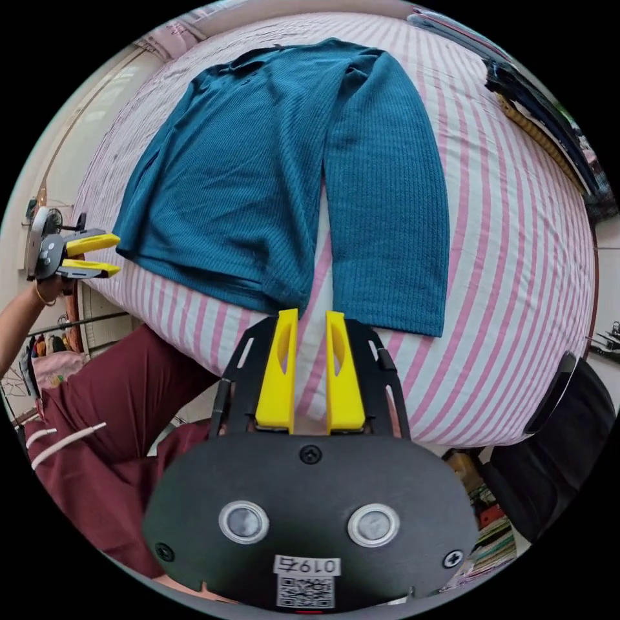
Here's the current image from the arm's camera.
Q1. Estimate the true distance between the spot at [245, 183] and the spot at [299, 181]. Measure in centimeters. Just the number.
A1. 7.1

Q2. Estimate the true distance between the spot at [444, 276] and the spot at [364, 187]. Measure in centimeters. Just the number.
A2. 12.4

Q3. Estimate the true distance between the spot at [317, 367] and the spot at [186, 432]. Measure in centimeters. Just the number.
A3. 28.8

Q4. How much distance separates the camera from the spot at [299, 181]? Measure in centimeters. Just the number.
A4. 17.1

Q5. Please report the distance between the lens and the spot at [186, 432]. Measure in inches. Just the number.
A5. 9.5

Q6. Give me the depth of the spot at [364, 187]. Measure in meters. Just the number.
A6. 0.161

